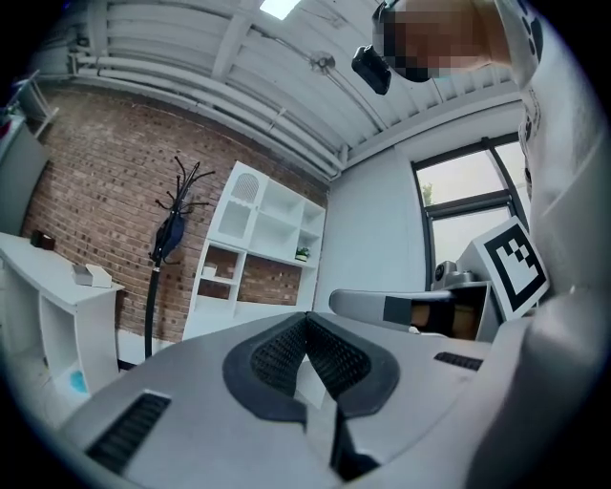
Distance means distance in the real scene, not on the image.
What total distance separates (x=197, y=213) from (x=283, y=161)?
1202 millimetres

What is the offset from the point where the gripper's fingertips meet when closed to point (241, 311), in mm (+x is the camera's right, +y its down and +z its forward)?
(-527, 547, 970)

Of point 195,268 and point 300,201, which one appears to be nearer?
point 195,268

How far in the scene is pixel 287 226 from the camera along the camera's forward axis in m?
1.36

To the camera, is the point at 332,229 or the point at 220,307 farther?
the point at 332,229

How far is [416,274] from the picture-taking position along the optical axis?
952 millimetres

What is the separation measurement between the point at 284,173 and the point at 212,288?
151.0 centimetres

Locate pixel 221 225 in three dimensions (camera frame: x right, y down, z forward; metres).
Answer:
(-0.574, -0.100, 0.940)

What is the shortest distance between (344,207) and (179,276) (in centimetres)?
190.8

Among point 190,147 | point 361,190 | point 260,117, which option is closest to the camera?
point 190,147

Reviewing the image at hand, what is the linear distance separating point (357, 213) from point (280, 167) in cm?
109.8

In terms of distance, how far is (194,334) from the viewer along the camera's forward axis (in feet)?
1.67

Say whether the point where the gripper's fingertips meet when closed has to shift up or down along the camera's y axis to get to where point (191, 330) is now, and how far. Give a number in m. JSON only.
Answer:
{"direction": "down", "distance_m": 0.394}

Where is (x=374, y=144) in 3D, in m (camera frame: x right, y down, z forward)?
(0.880, -1.178, 1.489)

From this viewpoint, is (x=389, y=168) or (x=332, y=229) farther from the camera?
(x=332, y=229)

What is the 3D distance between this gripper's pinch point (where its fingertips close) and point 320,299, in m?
1.72

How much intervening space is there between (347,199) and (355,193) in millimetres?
139

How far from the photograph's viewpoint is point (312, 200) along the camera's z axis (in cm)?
193.3

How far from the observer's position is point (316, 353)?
88 millimetres

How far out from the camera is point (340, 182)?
202.3 cm

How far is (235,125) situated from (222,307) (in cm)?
187.6

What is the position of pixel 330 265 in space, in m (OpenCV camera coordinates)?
(0.332, 0.315, 1.714)

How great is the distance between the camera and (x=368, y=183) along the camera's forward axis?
5.245ft

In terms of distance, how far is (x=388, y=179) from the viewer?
54.93 inches

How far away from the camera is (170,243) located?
691 mm

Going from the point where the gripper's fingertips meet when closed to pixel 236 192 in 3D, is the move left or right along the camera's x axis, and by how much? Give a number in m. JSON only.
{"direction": "left", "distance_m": 0.519}

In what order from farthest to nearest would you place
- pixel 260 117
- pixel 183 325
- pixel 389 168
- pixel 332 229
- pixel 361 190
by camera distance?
pixel 332 229
pixel 361 190
pixel 389 168
pixel 260 117
pixel 183 325
